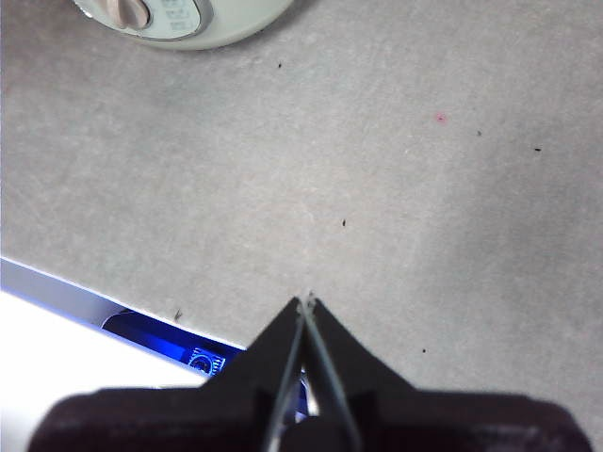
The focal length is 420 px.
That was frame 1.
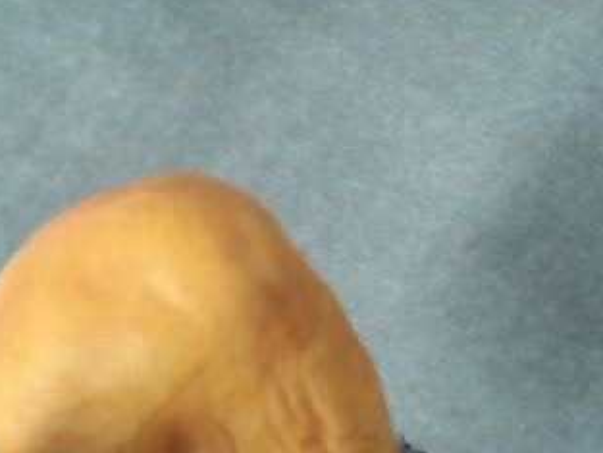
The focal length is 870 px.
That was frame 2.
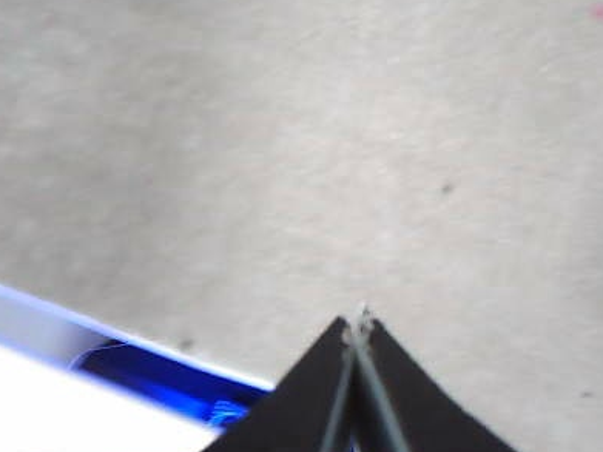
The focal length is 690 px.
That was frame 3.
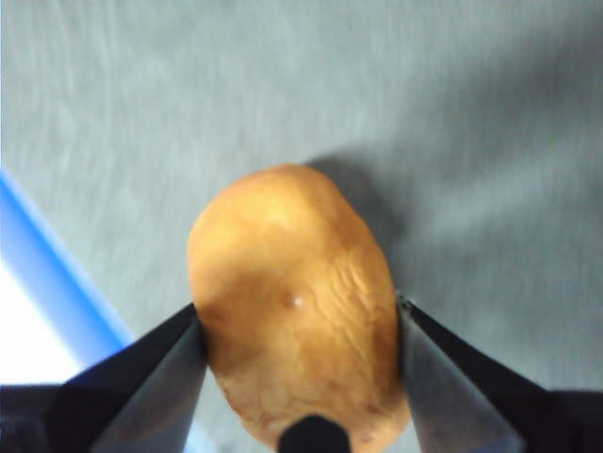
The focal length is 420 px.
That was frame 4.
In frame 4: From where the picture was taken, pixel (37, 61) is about 149 mm away.
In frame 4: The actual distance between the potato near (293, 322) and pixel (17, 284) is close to 133 mm.
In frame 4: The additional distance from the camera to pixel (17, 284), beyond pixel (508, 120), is 31 mm.
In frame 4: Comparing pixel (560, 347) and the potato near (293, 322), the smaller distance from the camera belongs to the potato near (293, 322).
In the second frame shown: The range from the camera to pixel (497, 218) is 312 mm.
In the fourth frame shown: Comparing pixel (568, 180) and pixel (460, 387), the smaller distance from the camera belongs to pixel (460, 387).
